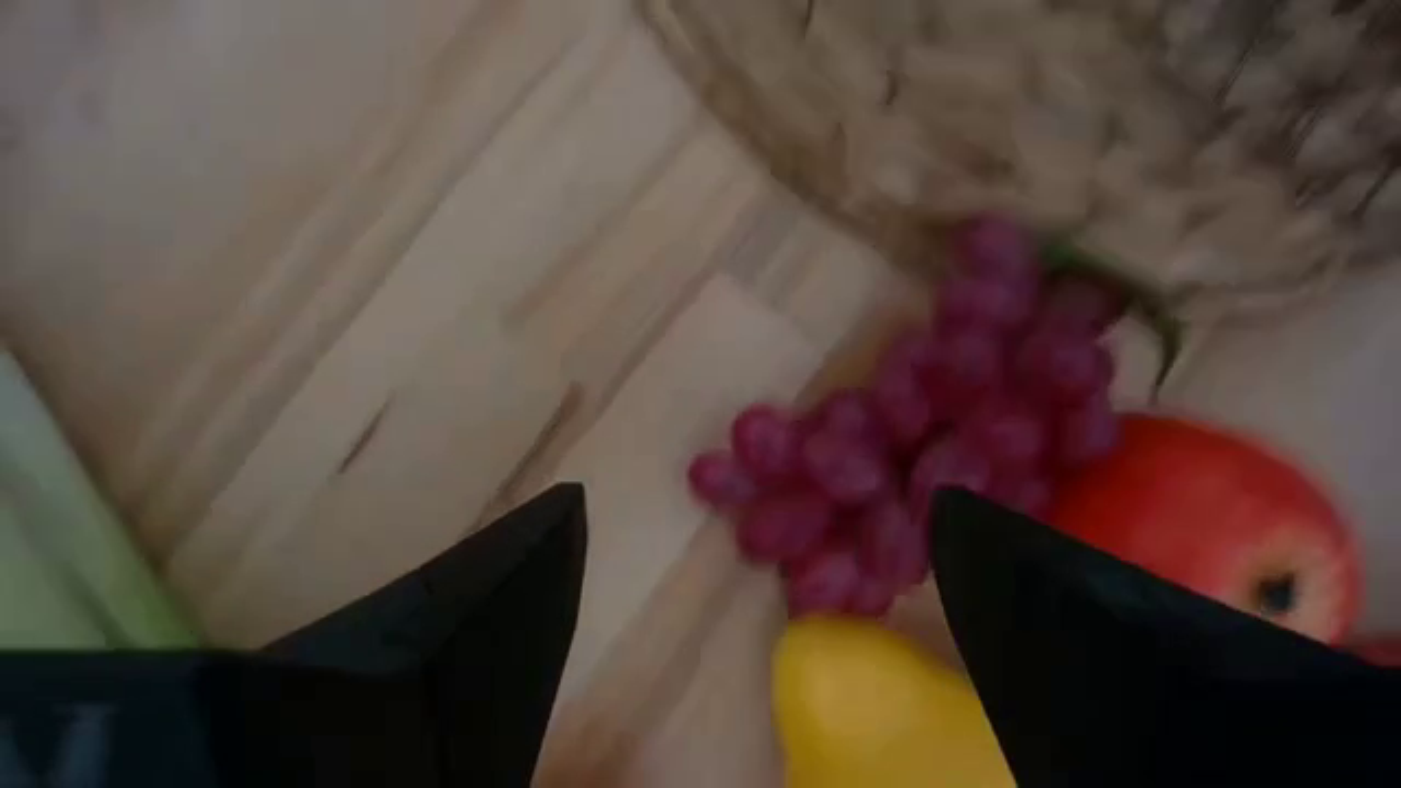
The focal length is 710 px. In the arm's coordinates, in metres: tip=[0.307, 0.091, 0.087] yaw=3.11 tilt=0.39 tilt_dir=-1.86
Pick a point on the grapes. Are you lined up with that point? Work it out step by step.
Grapes: pixel (920, 469)
Going straight down, the gripper lands at: (714, 479)
Gap right in the picture ≈ 0.046 m
Gap up in the picture ≈ 0.004 m
Picture right, in the arm's axes = (cos(yaw), sin(yaw)) = (cos(3.11), sin(3.11)) = (-1.000, 0.032)
Picture up, in the arm's axes = (-sin(yaw), cos(yaw)) = (-0.032, -1.000)
Move = gap right * picture right + gap up * picture up = 0.046 * (-1.000, 0.032) + 0.004 * (-0.032, -1.000) = (-0.046, -0.003) m
Target = tip + move = (0.307, 0.091) + (-0.046, -0.003) = (0.261, 0.088) m
Length of the move = sqrt((-0.046)^2 + (-0.003)^2) = 0.046 m
Lined up (within 0.02 m)? 0.046 >= 0.02, so no
